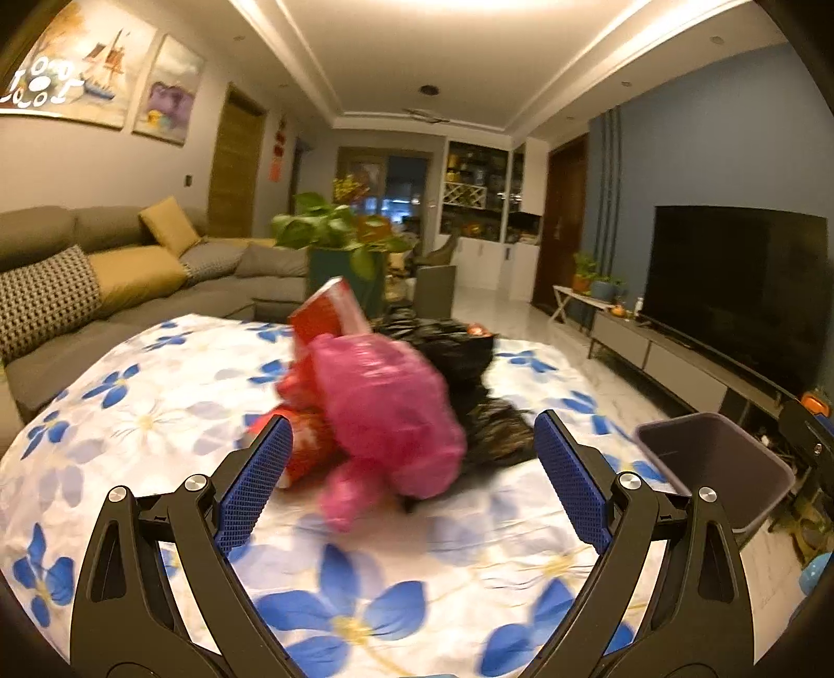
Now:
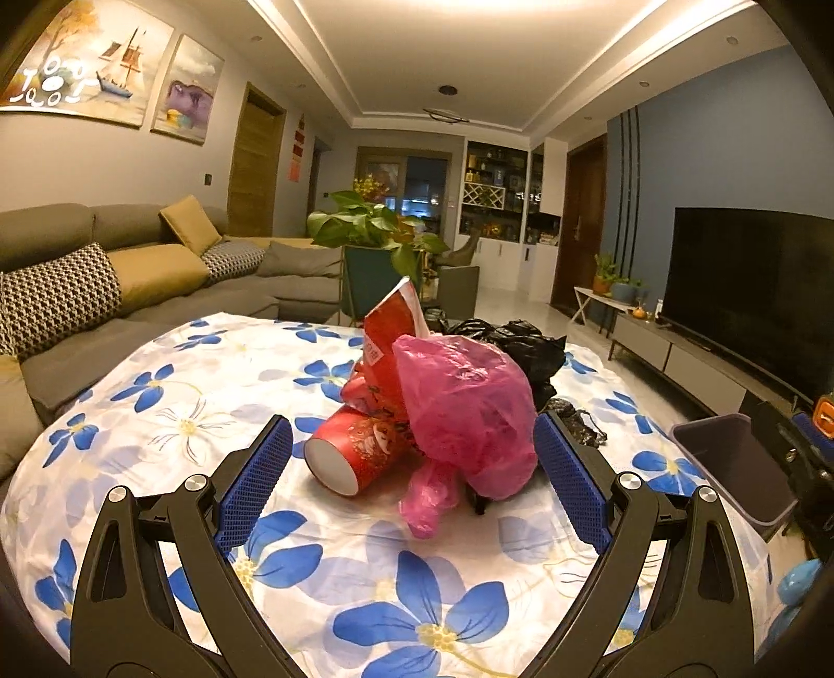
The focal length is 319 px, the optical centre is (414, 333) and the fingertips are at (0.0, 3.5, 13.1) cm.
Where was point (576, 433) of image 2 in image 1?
[519, 433]
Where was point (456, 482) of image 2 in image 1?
[381, 478]
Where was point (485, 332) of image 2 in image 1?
[412, 330]
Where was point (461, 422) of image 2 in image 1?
[378, 419]
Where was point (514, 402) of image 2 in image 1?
[425, 401]
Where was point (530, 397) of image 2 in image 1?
[444, 396]
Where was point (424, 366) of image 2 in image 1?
[336, 364]
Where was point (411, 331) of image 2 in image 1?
[336, 330]
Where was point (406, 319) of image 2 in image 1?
[331, 318]
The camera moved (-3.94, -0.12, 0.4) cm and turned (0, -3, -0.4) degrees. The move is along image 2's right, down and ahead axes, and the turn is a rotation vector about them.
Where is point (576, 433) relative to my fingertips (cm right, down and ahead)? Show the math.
In image 1: (519, 433)
Lens distortion: too large to triangulate
Estimated depth ~ 23.2 cm
Right of the camera ~ 13.5 cm
Down from the camera ~ 8.3 cm
Offset = (right, down, depth) - fingertips = (13.5, 8.3, 23.2) - (0.0, 3.5, 13.1) = (13.5, 4.8, 10.1) cm
Would closing now pinch that exact spot? no
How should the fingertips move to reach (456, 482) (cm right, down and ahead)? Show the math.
In image 1: (381, 478)
Lens distortion: too large to triangulate
Estimated depth ~ 17.7 cm
Right of the camera ~ 2.6 cm
Down from the camera ~ 9.0 cm
Offset = (right, down, depth) - fingertips = (2.6, 9.0, 17.7) - (0.0, 3.5, 13.1) = (2.6, 5.5, 4.6) cm
Would closing now pinch that exact spot? no
